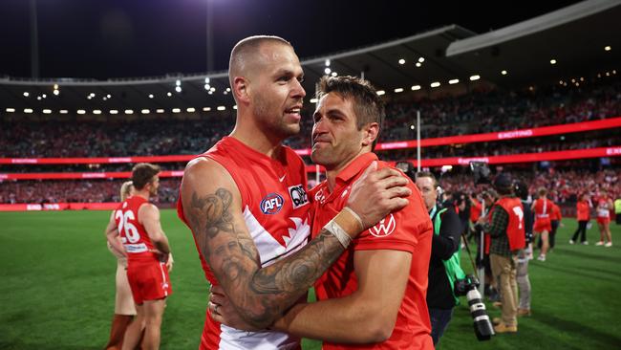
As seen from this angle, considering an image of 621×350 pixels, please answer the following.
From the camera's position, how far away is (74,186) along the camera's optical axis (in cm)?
6103

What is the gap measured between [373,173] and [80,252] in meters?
16.6

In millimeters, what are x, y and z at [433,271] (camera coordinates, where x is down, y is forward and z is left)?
(1078, 4746, -1379)

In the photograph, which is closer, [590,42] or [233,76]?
[233,76]

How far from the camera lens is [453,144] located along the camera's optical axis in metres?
45.7

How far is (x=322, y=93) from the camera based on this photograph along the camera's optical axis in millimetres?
2527

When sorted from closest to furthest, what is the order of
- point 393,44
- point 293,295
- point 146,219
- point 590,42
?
point 293,295, point 146,219, point 590,42, point 393,44

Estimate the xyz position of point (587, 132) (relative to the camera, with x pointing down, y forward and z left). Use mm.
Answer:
(-3681, 36594, -23950)

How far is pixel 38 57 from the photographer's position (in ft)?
197

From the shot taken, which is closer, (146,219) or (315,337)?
(315,337)

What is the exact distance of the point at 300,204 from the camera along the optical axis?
8.14 ft

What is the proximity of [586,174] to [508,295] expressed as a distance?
32.5 m

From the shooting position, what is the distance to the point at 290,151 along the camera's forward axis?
2871 mm

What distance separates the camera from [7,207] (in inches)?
1978

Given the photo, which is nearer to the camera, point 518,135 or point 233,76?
point 233,76

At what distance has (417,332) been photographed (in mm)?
2049

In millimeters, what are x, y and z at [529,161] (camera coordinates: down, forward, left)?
(-1242, 37875, -19651)

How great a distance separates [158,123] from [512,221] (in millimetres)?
64612

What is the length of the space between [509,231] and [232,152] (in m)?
6.71

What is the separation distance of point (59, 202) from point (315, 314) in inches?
2499

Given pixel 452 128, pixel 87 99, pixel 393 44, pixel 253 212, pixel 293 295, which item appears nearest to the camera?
pixel 293 295

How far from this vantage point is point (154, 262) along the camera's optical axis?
18.2 feet

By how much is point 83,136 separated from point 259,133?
70785 millimetres
